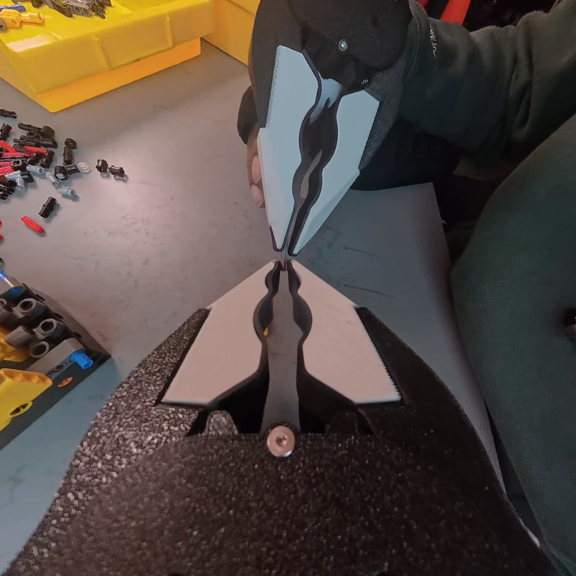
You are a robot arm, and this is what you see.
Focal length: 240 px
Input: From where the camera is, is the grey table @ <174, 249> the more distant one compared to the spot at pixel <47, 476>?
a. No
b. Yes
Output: b
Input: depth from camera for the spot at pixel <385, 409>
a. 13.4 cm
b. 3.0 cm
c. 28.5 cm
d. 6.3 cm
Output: d
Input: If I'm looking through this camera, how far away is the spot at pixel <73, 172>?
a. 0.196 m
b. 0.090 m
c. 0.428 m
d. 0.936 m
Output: a
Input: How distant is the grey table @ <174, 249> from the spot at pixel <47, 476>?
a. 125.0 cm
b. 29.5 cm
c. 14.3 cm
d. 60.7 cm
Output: c
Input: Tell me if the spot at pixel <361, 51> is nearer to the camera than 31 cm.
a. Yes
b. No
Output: a
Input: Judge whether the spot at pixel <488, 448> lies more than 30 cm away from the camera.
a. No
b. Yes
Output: a
